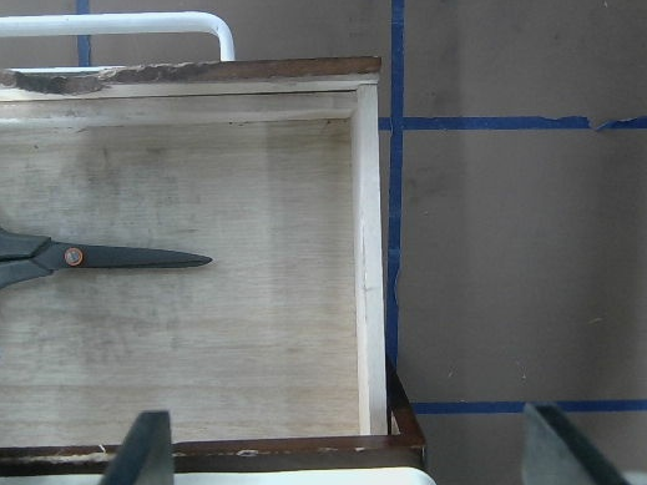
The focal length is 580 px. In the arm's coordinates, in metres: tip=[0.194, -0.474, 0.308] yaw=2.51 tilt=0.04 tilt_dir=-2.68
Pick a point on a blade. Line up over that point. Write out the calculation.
Blade: at (61, 256)
Spot straight below the gripper: (318, 283)
Gap right in the picture ≈ -0.150 m
Gap up in the picture ≈ 0.022 m
Picture right, in the arm's axes = (cos(yaw), sin(yaw)) = (cos(2.51), sin(2.51)) = (-0.807, 0.590)
Picture up, in the arm's axes = (-sin(yaw), cos(yaw)) = (-0.590, -0.807)
Move = gap right * picture right + gap up * picture up = -0.150 * (-0.807, 0.590) + 0.022 * (-0.590, -0.807) = (0.108, -0.106) m
Target = tip + move = (0.194, -0.474) + (0.108, -0.106) = (0.302, -0.580) m
Distance to move = sqrt(0.108^2 + (-0.106)^2) = 0.151 m
Already lined up (within 0.02 m)? 0.151 >= 0.02, so no
